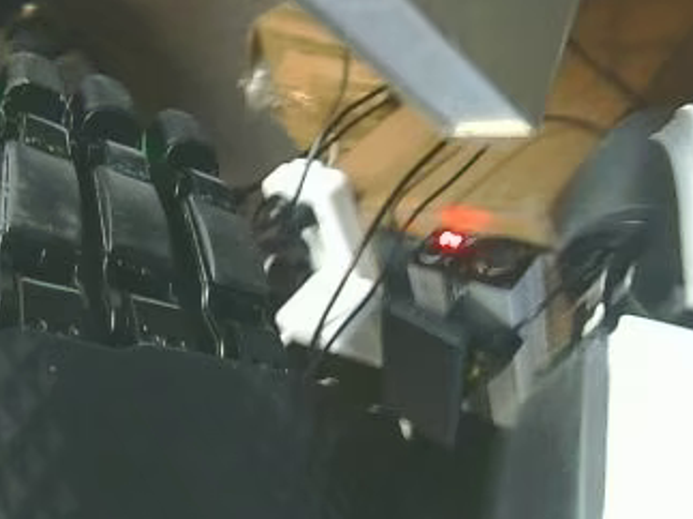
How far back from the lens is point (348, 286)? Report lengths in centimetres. Roughly 70.6 centimetres.
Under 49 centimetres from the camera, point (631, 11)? Nope.
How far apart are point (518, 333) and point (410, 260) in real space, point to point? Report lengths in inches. approx 4.2 inches
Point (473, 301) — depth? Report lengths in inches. 23.1 inches.
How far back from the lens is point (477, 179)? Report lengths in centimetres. The depth is 65.7 centimetres.
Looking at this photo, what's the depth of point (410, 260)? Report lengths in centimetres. Somewhere near 63.3 centimetres.
